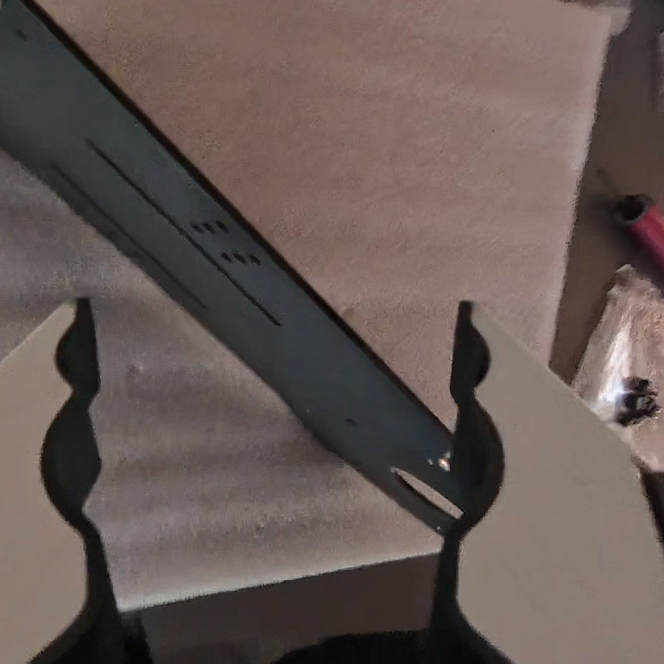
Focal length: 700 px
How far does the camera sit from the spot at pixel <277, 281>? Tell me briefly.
From where the picture was taken, the spot at pixel <277, 281> is about 0.15 m away.
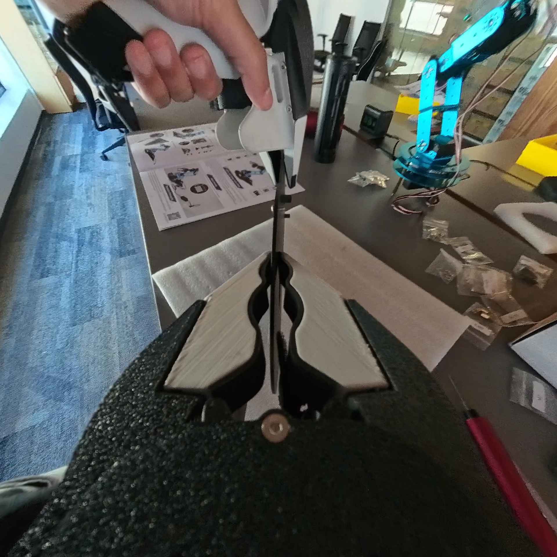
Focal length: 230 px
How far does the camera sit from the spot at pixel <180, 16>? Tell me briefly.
From where the picture was taken, the spot at pixel <180, 16> is about 0.13 m away.
